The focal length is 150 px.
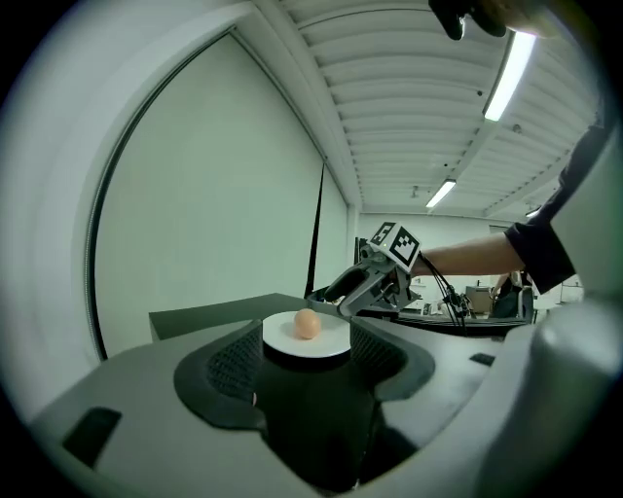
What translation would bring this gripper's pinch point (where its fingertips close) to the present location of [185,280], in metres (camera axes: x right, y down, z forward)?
(-0.489, 0.065, 0.351)

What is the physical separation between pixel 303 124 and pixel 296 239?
1217mm

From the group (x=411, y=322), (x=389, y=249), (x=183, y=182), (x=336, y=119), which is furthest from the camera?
(x=336, y=119)

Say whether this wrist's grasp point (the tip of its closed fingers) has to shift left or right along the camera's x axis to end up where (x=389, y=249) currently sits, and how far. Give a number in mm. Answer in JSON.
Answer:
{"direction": "right", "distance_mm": 127}

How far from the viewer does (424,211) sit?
133.83 inches

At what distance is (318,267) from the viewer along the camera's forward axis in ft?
6.099

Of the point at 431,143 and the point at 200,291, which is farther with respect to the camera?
the point at 431,143

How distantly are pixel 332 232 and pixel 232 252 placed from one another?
5.969ft

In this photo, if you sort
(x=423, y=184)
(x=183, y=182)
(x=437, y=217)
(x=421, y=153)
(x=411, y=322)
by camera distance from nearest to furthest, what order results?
(x=411, y=322) < (x=183, y=182) < (x=421, y=153) < (x=423, y=184) < (x=437, y=217)

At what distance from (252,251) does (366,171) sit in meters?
2.643

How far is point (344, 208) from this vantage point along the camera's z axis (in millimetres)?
3043

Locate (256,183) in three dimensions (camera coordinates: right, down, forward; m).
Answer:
(-0.326, -0.403, 0.815)

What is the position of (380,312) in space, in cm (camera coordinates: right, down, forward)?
(16.6, 15.0, 31.6)

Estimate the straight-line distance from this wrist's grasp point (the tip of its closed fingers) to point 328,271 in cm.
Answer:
216.8

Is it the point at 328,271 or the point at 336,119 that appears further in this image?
the point at 328,271

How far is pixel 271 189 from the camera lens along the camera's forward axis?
37.23 inches

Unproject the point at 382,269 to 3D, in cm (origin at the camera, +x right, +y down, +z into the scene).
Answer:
(12.7, 3.6, 24.4)

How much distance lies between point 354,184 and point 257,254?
105.52 inches

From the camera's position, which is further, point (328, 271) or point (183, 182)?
point (328, 271)

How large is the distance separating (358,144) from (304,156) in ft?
3.597

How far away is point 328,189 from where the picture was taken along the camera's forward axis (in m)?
2.081

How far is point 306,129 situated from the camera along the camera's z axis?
1333 mm

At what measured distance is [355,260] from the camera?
10.747 feet

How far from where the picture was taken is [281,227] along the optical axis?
108.7 cm

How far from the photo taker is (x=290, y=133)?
1099 millimetres

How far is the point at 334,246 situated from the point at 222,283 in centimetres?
201.2

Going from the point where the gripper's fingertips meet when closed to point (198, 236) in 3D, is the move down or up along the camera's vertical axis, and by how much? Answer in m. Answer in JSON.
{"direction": "up", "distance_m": 0.107}
